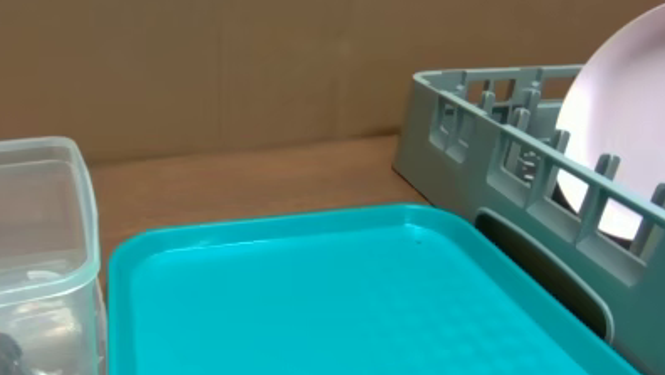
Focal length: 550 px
What's the range from the camera to the point at [593, 365]?
A. 354 mm
B. 520 mm
C. 241 mm
Answer: A
Which sits further from the lens, the point at [301, 239] or the point at [408, 308]?
A. the point at [301, 239]
B. the point at [408, 308]
Answer: A
camera to the point at [575, 194] distance pls
A. 162 mm
B. 412 mm
C. 258 mm
D. 102 mm
Answer: B
At what distance from the camera does the point at [56, 175] appear?
A. 3139 mm
B. 737 mm
C. 1521 mm
D. 357 mm
Answer: D
